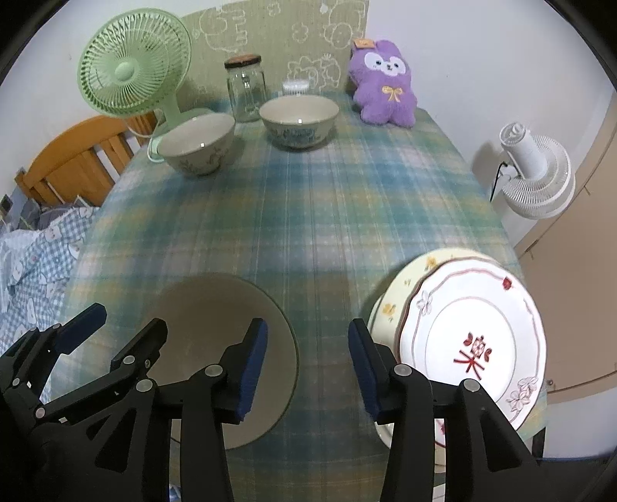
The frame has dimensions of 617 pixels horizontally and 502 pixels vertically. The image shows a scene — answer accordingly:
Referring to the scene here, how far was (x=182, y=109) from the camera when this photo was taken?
0.473 m

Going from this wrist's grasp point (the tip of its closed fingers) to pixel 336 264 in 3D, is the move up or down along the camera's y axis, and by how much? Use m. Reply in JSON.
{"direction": "up", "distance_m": 0.036}

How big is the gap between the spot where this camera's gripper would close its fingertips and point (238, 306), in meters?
0.059

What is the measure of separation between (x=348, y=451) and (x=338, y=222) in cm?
24.6

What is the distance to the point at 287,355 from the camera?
0.454ft

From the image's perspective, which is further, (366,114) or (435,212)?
(366,114)

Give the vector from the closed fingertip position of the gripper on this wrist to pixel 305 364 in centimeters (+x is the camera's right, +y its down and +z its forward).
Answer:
(-0.2, 5.4, 7.3)

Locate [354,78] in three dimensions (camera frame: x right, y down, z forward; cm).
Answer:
(9.9, -38.4, 37.5)

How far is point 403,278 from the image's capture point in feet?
0.635

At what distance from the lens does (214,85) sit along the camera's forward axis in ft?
1.422

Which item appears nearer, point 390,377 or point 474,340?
point 390,377

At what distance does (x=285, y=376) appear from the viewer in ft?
0.432

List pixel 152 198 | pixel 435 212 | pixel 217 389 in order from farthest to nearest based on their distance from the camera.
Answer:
pixel 152 198 → pixel 435 212 → pixel 217 389

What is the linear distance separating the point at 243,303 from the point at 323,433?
135 millimetres

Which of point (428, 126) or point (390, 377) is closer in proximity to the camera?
point (390, 377)

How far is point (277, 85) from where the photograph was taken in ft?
1.493

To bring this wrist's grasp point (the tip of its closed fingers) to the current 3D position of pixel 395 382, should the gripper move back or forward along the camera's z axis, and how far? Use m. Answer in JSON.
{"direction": "back", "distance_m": 0.060}

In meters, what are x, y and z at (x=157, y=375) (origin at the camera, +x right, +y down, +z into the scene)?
(-0.110, 0.082, 0.136)

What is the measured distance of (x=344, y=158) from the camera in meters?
0.343

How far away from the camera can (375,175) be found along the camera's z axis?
323mm

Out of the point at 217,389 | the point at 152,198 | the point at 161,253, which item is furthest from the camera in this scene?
the point at 152,198

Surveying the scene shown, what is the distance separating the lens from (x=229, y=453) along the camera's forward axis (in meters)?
0.158

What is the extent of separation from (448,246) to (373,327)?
0.168 m

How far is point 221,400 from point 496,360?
9.44 inches

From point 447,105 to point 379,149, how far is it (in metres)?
0.372

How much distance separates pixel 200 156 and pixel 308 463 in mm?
367

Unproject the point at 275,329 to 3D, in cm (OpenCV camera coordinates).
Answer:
(-2.0, 4.1, 14.6)
